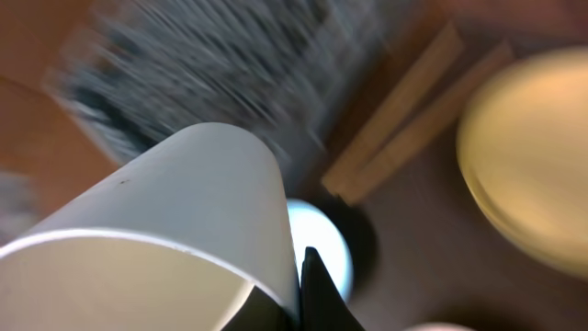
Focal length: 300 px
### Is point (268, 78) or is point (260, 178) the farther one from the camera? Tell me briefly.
My answer is point (268, 78).

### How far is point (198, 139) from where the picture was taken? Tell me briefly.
Somewhere near 11.2 cm.

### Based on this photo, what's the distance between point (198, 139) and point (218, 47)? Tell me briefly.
44.3 cm

